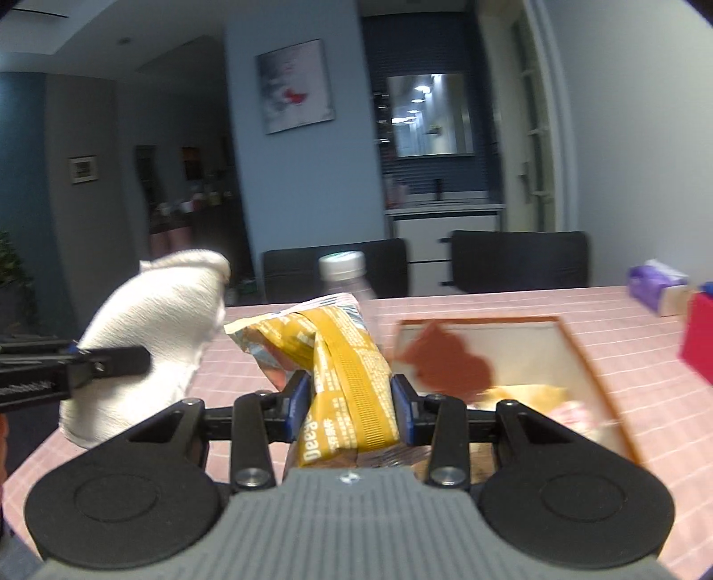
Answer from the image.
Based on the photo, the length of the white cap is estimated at 4 cm.
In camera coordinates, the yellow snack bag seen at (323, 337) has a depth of 15 cm.
